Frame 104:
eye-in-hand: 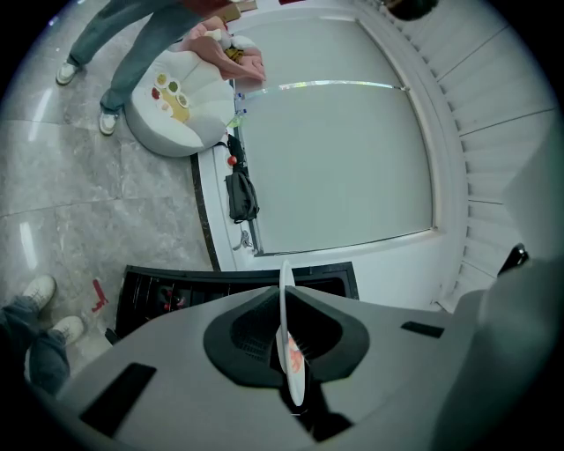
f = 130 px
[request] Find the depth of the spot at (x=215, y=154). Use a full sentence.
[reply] In camera coordinates, the spot at (x=215, y=154) has a depth of 1.022 m.
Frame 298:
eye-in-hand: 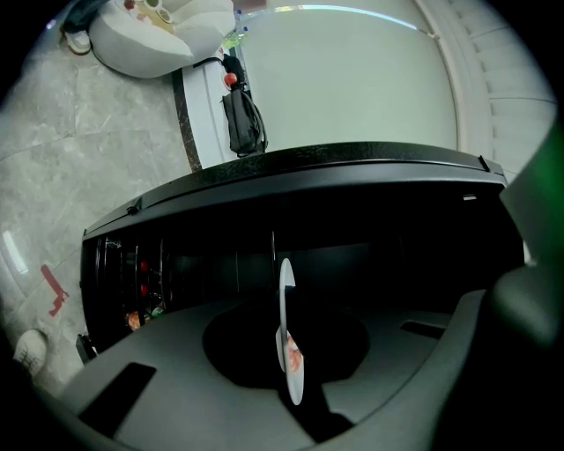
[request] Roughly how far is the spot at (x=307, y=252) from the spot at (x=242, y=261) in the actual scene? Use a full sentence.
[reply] The straight-line distance between the spot at (x=307, y=252) and the spot at (x=242, y=261) is 0.178 m.
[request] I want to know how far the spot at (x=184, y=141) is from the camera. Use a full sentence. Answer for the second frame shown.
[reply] From the look of it, the spot at (x=184, y=141) is 0.715 m from the camera.
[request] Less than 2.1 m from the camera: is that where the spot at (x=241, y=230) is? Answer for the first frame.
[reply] yes
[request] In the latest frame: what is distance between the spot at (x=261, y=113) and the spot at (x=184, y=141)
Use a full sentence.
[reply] Taking depth into account, the spot at (x=261, y=113) and the spot at (x=184, y=141) are 0.575 m apart.
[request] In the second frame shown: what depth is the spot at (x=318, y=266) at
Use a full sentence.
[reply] The distance between the lens and the spot at (x=318, y=266) is 0.332 m.
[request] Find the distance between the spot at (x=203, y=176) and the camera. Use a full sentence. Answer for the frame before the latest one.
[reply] The range from the camera to the spot at (x=203, y=176) is 1.070 m.
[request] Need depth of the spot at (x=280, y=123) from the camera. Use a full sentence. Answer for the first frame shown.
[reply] The distance between the lens and the spot at (x=280, y=123) is 1.120 m.
